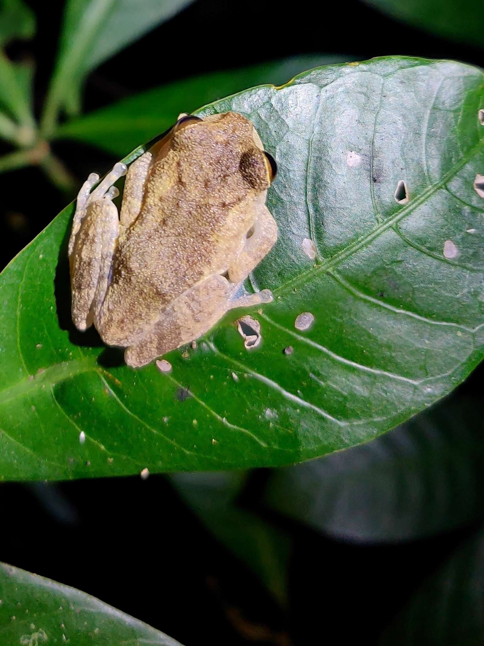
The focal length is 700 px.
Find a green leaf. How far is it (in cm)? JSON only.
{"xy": [174, 101], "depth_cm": 14.9}
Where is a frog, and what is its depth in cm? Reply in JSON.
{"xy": [173, 237], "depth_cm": 11.7}
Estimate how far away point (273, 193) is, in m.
0.107
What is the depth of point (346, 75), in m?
0.100
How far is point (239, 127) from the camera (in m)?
0.117
